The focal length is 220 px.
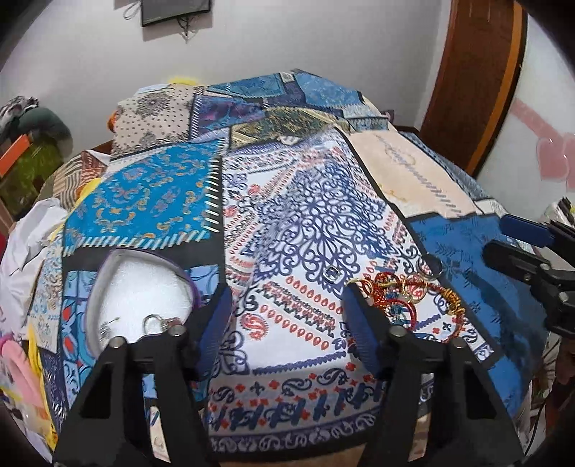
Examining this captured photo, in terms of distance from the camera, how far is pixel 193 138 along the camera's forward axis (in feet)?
1.472

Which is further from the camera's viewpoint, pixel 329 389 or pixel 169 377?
pixel 329 389

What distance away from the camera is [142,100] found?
0.406 meters

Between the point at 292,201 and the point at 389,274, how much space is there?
10.0cm

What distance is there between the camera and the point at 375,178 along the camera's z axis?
21.8cm

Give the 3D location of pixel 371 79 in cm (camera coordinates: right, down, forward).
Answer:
(65.7, -119.6, 134.3)

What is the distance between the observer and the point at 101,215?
0.188 m

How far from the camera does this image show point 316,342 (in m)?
0.109

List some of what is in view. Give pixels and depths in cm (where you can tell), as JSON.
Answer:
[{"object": "heart-shaped purple jewelry box", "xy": [140, 298], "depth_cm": 13.3}, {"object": "wooden door", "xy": [471, 83]}, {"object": "patchwork bedspread", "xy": [306, 223], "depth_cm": 16.1}]

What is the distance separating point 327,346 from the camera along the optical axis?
4.22 inches

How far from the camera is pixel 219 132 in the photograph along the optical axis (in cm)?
38.7

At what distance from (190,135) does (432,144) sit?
207.9 centimetres

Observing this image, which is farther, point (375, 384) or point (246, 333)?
point (246, 333)

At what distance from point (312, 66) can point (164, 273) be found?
156.7 centimetres

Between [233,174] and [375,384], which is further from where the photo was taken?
[233,174]

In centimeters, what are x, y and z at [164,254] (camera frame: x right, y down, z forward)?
(-11.8, 2.2, 18.6)

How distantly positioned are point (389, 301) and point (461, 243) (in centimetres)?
10.1

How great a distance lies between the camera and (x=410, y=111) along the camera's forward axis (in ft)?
5.509
